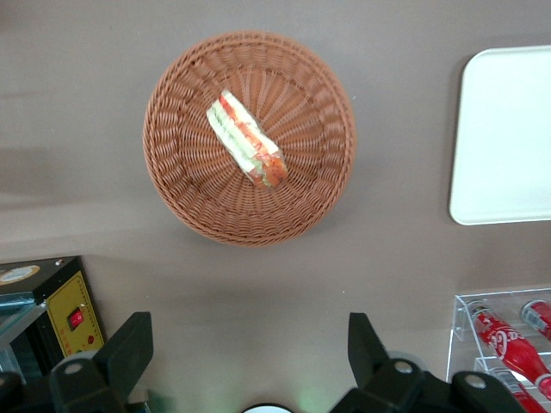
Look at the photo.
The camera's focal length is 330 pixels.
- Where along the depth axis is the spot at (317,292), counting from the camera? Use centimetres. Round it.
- 59 cm.
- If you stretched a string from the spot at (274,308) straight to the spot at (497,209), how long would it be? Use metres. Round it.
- 0.41 m.
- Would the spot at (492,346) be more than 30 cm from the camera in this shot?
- Yes.
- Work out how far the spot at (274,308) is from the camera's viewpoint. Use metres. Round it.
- 0.60 m.
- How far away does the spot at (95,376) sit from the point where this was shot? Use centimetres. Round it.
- 10 cm.
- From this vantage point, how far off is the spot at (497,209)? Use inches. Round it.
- 22 in.
